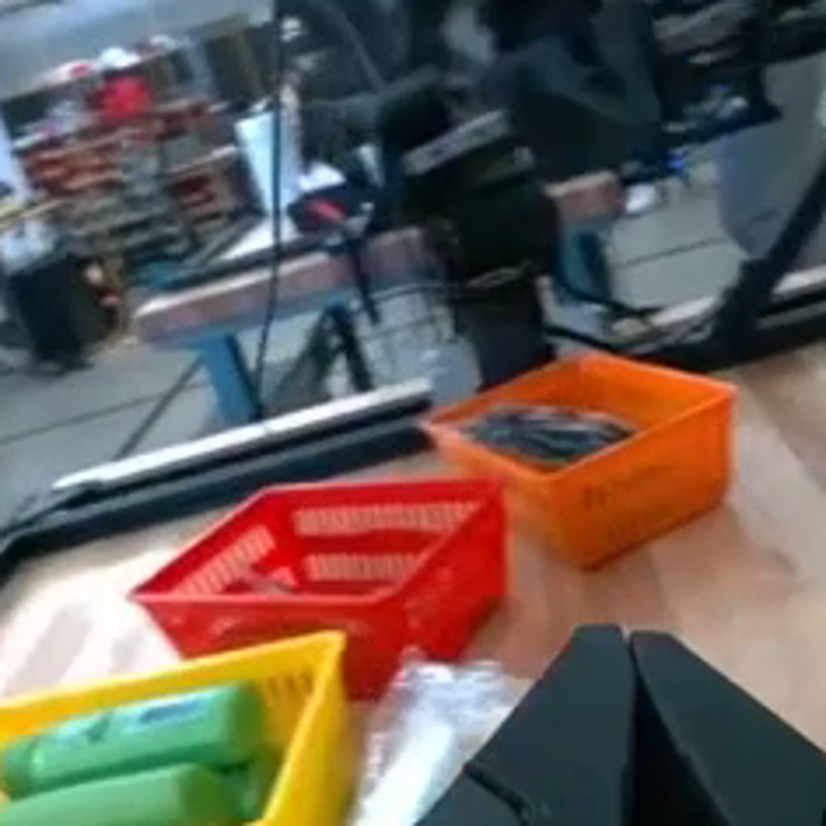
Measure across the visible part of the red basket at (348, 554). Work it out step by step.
Physical span ≈ 16.8 cm
Edges: (134, 589), (502, 589)
Span in pixels = 502 − 134 = 368 px
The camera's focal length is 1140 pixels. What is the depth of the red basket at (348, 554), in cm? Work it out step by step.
Depth = focal length × physical span / span in pixels = 1140 × 16.8 / 368 = 52.0 cm
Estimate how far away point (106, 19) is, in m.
4.232
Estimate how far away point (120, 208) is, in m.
4.409
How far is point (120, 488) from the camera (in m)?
0.805
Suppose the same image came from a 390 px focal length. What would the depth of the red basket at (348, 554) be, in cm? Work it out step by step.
Depth = focal length × physical span / span in pixels = 390 × 16.8 / 368 = 17.8 cm
